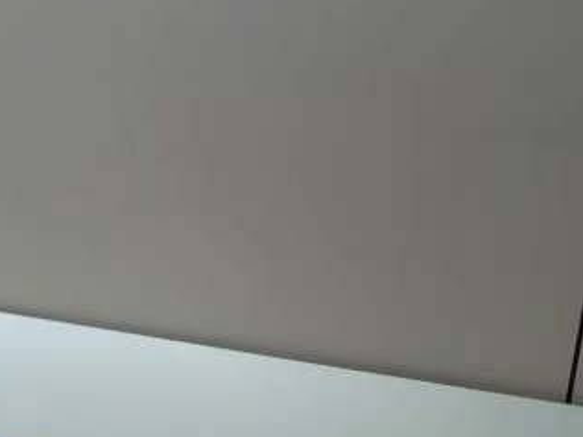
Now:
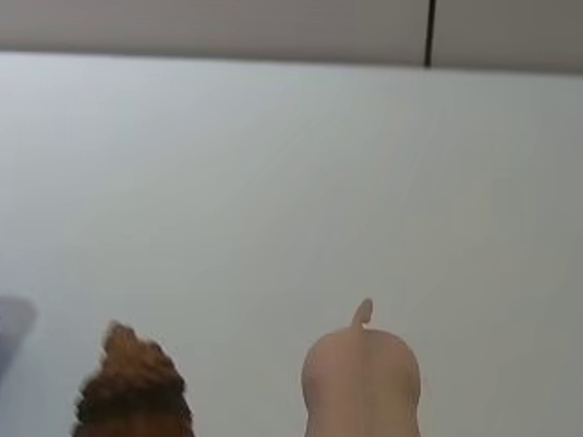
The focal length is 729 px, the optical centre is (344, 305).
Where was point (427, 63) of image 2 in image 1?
[568, 398]
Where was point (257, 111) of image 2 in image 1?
[422, 429]
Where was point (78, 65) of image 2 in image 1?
[276, 368]
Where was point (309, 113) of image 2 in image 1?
[466, 436]
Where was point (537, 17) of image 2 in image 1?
out of view
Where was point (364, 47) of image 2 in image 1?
[514, 376]
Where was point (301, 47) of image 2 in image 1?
[460, 371]
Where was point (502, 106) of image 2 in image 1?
out of view
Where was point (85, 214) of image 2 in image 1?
out of view
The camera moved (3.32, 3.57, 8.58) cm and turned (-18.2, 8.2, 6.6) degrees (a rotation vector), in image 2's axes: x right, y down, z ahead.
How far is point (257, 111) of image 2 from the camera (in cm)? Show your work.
Same point in image 1: (422, 429)
Lens distortion: small
Without the rotation = (422, 429) rotated by (18.2, -8.2, -6.6) degrees = (317, 192)
Shift in y = 192 - 111 = 81 px
Pixels from centre = 192 - 305 = -113 px
Depth = (focal length * move down - pixels from centre * move ahead) / shift = (729 * 3.57 - (-113) * 8.58) / 81 = (2602.53 - (-969.54)) / 81 = 3572.07 / 81 = 44.1 cm
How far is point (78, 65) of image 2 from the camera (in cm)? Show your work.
Same point in image 1: (276, 368)
Lens distortion: small
Without the rotation = (276, 368) rotated by (18.2, -8.2, -6.6) degrees = (160, 146)
Shift in x = 160 - 78 = 82 px
Pixels from centre = 160 - 344 = -184 px
Depth = (focal length * move right - pixels from centre * move ahead) / shift = (729 * 3.32 - (-184) * 8.58) / 82 = (2420.28 - (-1578.72)) / 82 = 3999 / 82 = 48.8 cm
